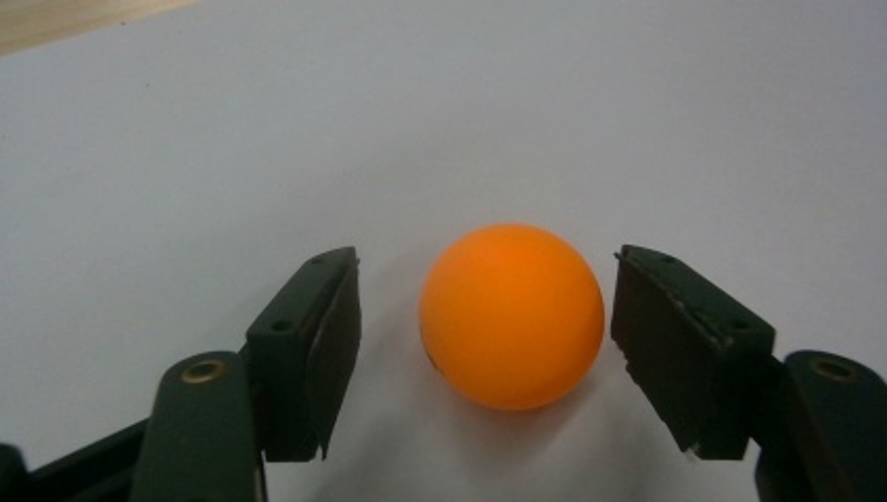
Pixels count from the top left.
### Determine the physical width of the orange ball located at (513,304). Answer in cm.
Roughly 3.6 cm.

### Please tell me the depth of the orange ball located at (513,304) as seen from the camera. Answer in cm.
Roughly 8.5 cm.

